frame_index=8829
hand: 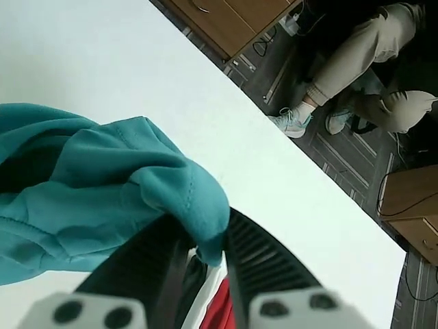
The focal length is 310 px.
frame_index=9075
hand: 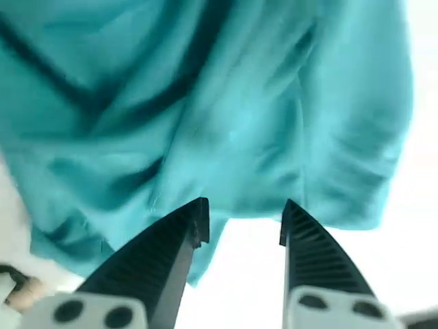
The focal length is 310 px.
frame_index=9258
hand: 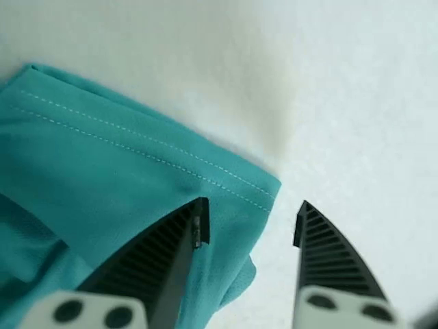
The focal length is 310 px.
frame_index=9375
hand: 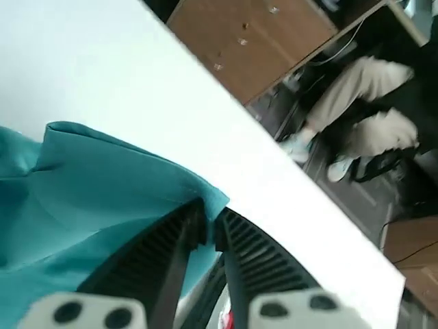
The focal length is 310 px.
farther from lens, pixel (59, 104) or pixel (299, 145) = pixel (299, 145)
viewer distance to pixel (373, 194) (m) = 1.97
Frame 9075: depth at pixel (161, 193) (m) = 0.17
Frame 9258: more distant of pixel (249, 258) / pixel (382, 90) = pixel (249, 258)
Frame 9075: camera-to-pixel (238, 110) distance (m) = 0.15
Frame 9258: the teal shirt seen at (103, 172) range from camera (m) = 0.15
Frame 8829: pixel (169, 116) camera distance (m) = 0.38
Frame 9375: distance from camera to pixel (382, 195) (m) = 2.01
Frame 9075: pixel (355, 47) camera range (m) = 0.14
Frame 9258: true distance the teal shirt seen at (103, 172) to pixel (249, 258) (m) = 0.09
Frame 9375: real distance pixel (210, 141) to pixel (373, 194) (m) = 1.79
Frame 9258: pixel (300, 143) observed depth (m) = 0.14
